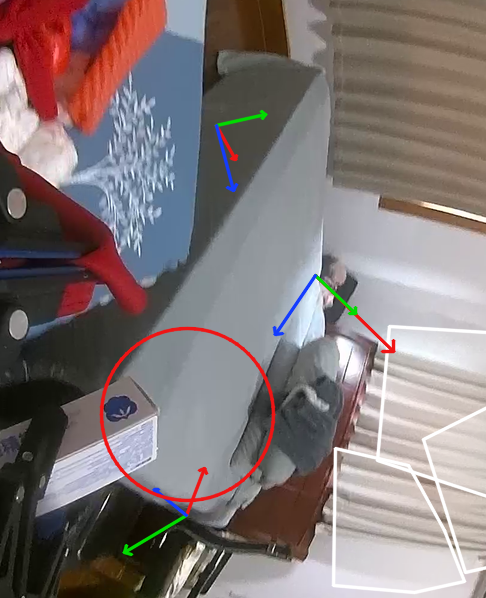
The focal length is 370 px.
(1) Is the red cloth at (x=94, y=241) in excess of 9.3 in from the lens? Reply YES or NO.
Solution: NO
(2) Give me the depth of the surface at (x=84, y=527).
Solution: Maybe 53.7 in.
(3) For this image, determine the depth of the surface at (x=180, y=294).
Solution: 29.1 in from the camera.
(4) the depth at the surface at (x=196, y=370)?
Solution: Depth: 32.7 in.
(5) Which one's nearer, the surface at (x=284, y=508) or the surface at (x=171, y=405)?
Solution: The nearer one is the surface at (x=171, y=405).
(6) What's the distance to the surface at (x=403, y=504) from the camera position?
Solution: I'd estimate 82.7 in.
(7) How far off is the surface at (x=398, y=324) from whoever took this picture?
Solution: I'd say 119.9 in.
